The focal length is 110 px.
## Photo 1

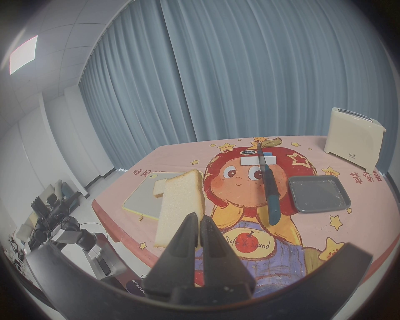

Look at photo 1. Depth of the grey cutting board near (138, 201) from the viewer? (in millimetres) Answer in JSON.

{"result_mm": 316}

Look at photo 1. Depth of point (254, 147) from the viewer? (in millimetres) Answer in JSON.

{"result_mm": 433}

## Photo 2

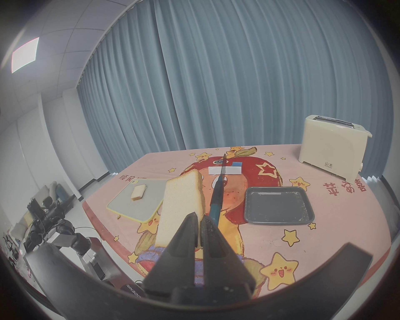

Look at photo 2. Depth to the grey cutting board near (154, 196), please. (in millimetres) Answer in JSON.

{"result_mm": 347}

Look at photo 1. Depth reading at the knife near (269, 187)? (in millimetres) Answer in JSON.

{"result_mm": 176}

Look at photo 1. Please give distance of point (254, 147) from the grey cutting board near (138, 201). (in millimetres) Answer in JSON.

{"result_mm": 490}

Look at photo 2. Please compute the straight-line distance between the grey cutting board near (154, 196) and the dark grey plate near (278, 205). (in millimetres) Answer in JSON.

{"result_mm": 365}

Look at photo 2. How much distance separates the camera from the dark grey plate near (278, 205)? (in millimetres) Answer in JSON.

{"result_mm": 207}

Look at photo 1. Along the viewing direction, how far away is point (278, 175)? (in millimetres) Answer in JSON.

{"result_mm": 263}

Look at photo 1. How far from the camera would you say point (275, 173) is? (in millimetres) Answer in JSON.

{"result_mm": 274}

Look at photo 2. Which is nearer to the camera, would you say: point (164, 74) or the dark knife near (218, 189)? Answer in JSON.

{"result": "dark knife near (218, 189)"}

